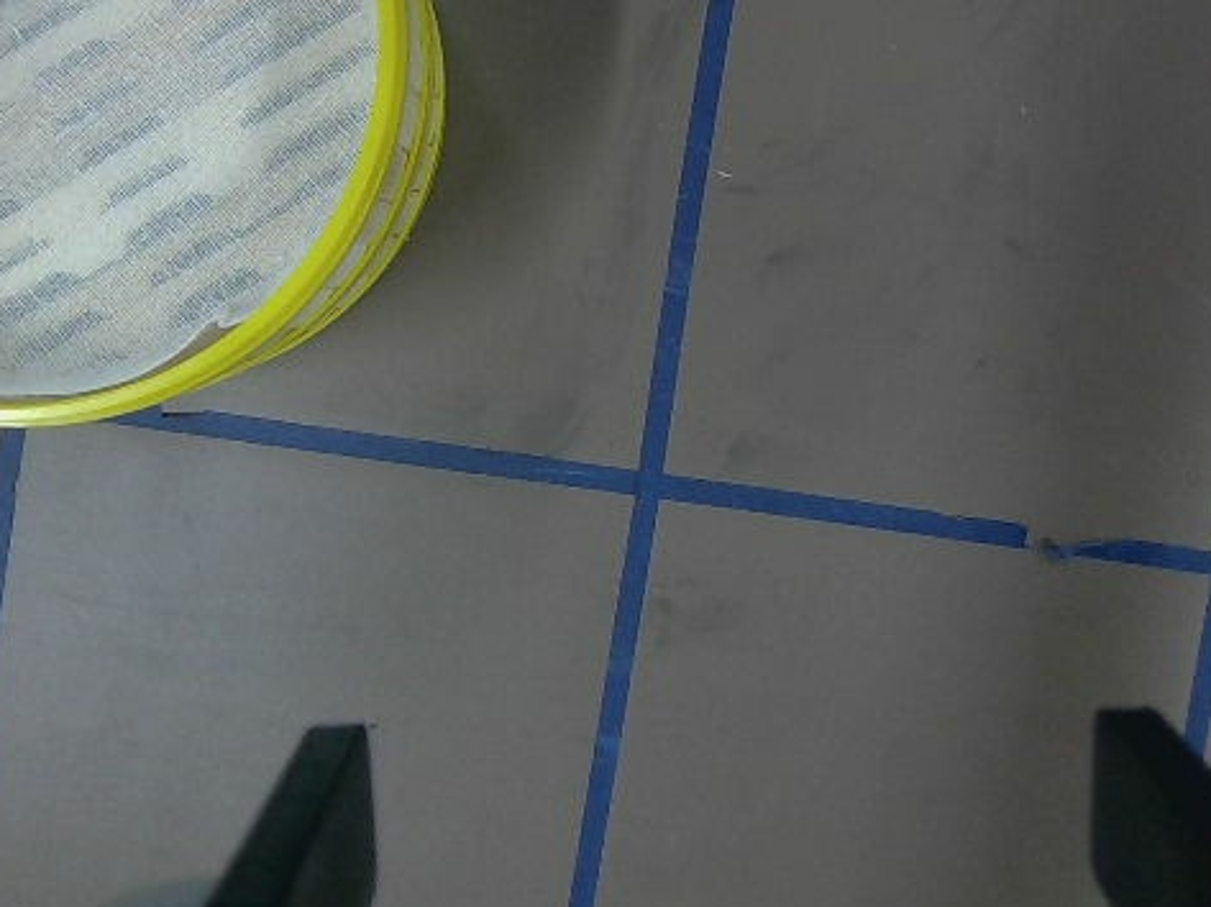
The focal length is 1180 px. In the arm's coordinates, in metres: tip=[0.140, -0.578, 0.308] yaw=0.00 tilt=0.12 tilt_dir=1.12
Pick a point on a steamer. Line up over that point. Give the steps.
Steamer: at (93, 78)
Going straight down, the gripper lands at: (630, 467)
Error right in the picture ~ -0.165 m
Error up in the picture ~ 0.135 m
Picture right, in the arm's axes = (cos(yaw), sin(yaw)) = (cos(0.00), sin(0.00)) = (1.000, 0.000)
Picture up, in the arm's axes = (-sin(yaw), cos(yaw)) = (0.000, 1.000)
Move = error right * picture right + error up * picture up = -0.165 * (1.000, 0.000) + 0.135 * (0.000, 1.000) = (-0.165, 0.135) m
Target = tip + move = (0.140, -0.578) + (-0.165, 0.135) = (-0.025, -0.443) m
Length of the move = sqrt((-0.165)**2 + 0.135**2) = 0.213 m
Already lined up (within 0.02 m)? 0.213 >= 0.02, so no
